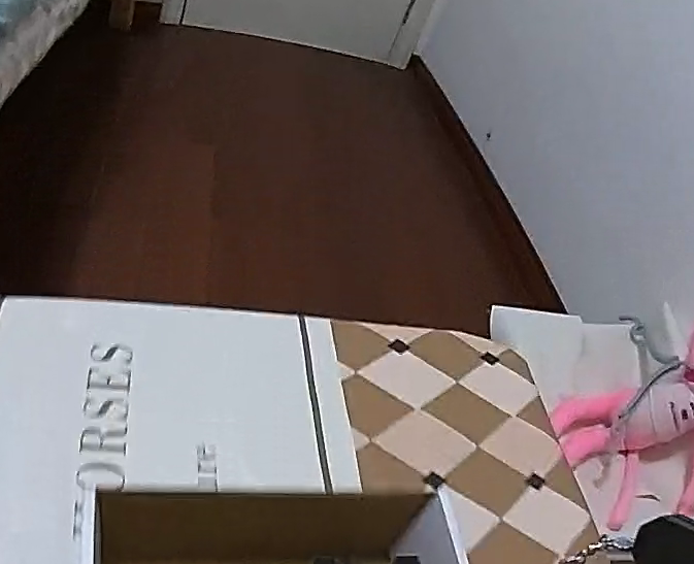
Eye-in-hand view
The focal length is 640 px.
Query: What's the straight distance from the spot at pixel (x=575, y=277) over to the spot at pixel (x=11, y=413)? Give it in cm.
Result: 117.0 centimetres
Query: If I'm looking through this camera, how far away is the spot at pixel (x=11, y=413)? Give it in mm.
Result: 339 millimetres
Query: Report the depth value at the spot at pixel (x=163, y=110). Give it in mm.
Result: 1594 millimetres
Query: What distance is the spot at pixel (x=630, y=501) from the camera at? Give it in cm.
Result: 77.0 centimetres
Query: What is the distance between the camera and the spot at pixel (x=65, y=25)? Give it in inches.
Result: 37.9 inches
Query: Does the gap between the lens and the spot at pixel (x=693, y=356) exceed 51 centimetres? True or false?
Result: true
